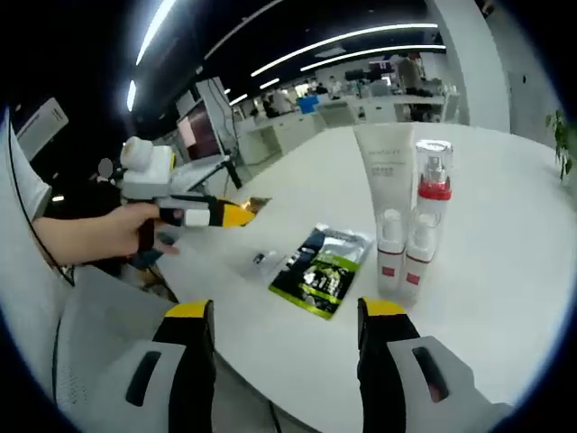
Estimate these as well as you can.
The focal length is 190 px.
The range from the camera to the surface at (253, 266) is 344 millimetres.
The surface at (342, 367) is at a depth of 153 millimetres.
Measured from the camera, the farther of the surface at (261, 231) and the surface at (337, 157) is the surface at (337, 157).
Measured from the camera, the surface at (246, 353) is 204 millimetres away.
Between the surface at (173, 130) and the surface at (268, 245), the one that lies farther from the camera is the surface at (173, 130).
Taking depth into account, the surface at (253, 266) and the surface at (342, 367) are 237 millimetres apart.
